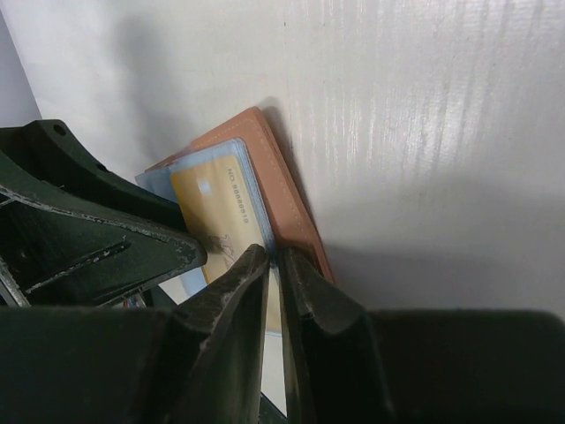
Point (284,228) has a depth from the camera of 14 centimetres.
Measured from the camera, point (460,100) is 8 centimetres away.
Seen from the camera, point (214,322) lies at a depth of 7 centimetres.
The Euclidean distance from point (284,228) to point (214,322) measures 7 centimetres.
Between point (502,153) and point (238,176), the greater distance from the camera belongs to point (238,176).
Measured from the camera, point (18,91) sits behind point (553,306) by 48 centimetres.
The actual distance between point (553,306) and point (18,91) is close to 72 centimetres.
